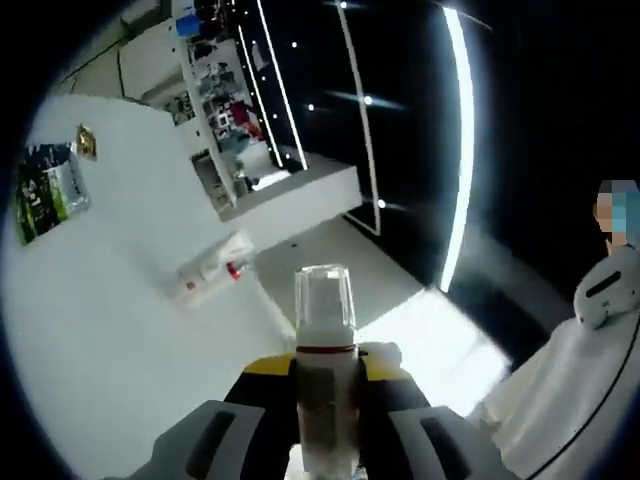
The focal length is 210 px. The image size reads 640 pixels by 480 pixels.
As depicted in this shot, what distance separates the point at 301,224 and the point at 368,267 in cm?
123.6

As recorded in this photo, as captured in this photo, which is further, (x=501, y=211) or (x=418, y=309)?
(x=418, y=309)

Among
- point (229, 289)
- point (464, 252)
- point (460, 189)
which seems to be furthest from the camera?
point (464, 252)

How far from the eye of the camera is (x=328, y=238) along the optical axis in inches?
150.24

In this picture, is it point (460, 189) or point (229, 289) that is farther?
point (460, 189)

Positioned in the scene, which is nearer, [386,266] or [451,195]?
[451,195]

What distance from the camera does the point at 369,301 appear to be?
292.5 centimetres

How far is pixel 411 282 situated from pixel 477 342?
1366 millimetres

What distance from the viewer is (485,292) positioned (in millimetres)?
2240

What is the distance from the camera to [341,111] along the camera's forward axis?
2.803 metres

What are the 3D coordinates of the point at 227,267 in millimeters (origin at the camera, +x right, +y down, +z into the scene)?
(-197, 12, 371)

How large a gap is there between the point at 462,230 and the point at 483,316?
1.566m

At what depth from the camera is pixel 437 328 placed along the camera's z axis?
2.481m

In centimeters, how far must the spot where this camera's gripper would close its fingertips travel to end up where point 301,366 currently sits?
3.4

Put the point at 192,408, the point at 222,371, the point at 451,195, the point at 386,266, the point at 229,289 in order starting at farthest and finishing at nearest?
1. the point at 386,266
2. the point at 451,195
3. the point at 229,289
4. the point at 222,371
5. the point at 192,408

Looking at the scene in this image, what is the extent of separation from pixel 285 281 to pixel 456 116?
3.214 m

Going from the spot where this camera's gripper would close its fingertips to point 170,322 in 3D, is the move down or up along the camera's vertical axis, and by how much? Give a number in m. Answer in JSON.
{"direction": "down", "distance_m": 0.051}

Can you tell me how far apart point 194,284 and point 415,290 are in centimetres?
304.4

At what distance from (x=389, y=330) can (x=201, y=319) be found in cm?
257.9

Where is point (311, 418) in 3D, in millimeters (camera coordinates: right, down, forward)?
(-9, 78, 84)

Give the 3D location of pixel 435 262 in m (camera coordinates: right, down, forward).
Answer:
(1.533, 0.022, 2.821)

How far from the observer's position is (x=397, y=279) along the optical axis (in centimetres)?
310.0

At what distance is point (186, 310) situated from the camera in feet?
1.104

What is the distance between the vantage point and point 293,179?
289.2cm

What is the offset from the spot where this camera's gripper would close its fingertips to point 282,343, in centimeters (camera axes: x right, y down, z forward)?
(-24.8, 38.2, 90.8)

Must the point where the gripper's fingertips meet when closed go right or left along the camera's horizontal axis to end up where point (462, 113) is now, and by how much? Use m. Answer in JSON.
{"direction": "right", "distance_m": 0.982}

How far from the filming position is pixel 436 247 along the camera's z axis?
2685 mm
